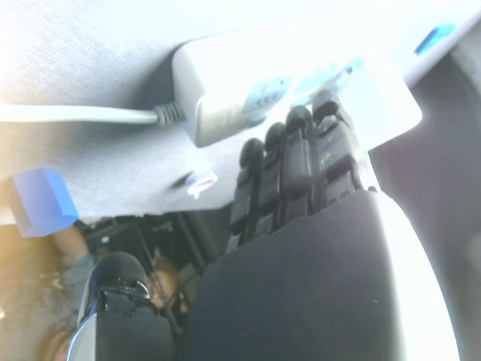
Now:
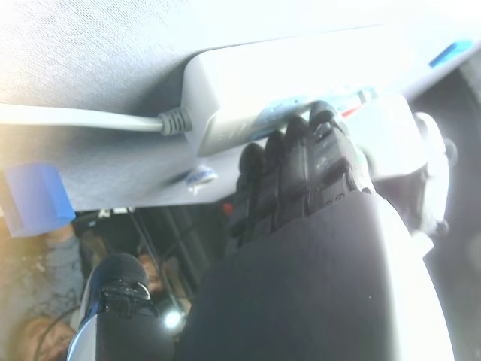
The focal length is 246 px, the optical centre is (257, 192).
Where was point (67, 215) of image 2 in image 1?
[71, 214]
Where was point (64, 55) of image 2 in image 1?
[55, 61]
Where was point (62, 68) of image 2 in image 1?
[54, 74]
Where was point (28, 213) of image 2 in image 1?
[35, 213]
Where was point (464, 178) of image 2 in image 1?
[467, 163]
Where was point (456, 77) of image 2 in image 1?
[449, 64]
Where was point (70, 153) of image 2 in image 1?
[71, 158]
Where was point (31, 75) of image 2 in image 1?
[28, 82]
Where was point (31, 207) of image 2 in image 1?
[38, 207]
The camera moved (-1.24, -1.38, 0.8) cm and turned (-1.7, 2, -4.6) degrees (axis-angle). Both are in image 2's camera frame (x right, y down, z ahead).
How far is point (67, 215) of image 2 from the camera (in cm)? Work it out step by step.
Same point in image 1: (71, 214)
Lens distortion: small
With the camera's turn undone = (71, 214) rotated by (1.7, -2, 4.6) degrees = (56, 191)
Parallax in y = 191 - 215 = -24 px
Pixels from centre = 191 - 192 = -1 px
Depth = (focal length * move down - pixels from centre * move ahead) / parallax = (246 * (-1.38) - (-1) * 0.8) / (-24) = (-339.48 - (-0.8)) / (-24) = -338.68 / (-24) = 14.1 cm
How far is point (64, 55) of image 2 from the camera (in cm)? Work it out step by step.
Same point in image 1: (55, 61)
Lens distortion: small
With the camera's turn undone = (55, 61) rotated by (1.7, -2, 4.6) degrees = (49, 30)
Parallax in y = 30 - 55 = -25 px
Pixels from centre = 30 - 192 = -162 px
Depth = (focal length * move down - pixels from centre * move ahead) / parallax = (246 * (-1.38) - (-162) * 0.8) / (-25) = (-339.48 - (-129.6)) / (-25) = -209.88 / (-25) = 8.4 cm
